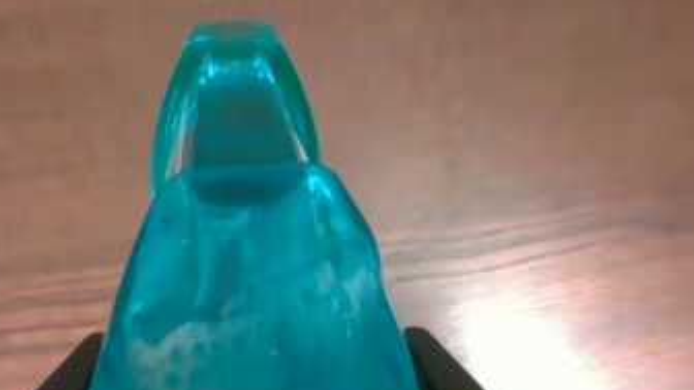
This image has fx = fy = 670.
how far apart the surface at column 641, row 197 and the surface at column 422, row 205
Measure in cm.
14.7cm
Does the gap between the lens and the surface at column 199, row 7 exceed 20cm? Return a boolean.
true
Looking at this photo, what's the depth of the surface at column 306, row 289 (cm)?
7.9cm
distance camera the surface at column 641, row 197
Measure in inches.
17.0in
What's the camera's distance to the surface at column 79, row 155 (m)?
0.307m
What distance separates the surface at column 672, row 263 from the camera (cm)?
44.6cm
